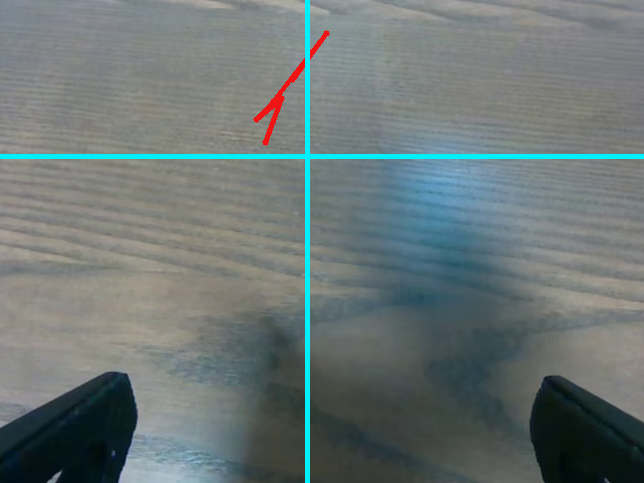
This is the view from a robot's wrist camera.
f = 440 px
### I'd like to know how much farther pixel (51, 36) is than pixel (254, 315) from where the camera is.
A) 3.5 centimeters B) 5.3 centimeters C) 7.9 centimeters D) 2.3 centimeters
C)

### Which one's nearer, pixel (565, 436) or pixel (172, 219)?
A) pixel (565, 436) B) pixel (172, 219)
A)

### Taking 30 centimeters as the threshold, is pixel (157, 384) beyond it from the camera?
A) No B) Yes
A)

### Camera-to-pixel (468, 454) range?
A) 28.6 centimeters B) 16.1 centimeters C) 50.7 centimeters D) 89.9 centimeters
B)

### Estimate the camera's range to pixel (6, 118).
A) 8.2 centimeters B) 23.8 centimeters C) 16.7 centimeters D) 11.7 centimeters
B)

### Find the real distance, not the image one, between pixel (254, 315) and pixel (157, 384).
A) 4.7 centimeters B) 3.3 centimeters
A)

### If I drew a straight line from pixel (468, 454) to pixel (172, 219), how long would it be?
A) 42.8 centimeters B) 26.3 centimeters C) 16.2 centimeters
C)

